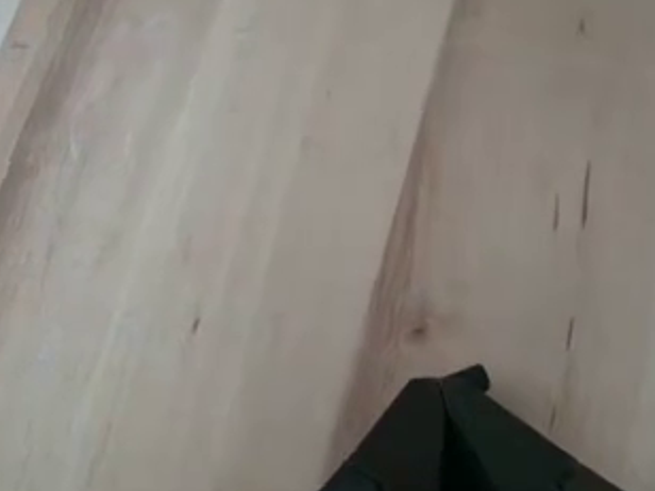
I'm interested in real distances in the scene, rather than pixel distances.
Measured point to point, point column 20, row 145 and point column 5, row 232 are 0.019 m apart.
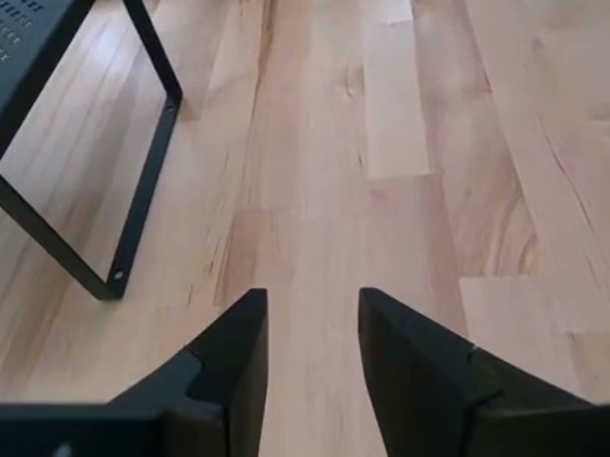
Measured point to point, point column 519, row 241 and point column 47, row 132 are 0.409 m apart.
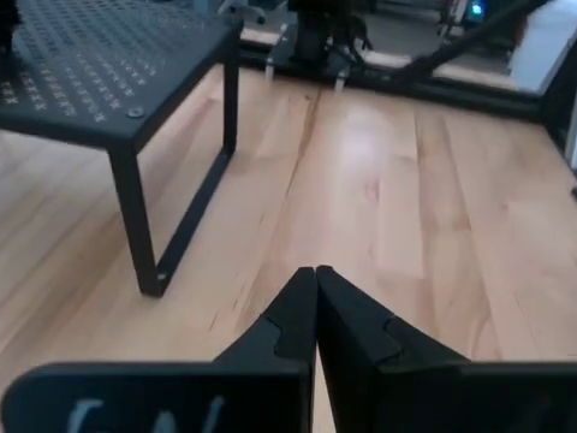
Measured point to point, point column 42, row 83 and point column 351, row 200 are 0.278 m apart.
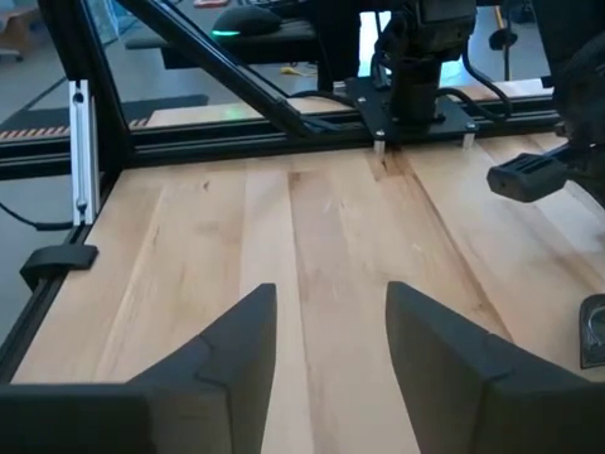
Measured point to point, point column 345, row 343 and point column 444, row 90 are 0.382 m apart.
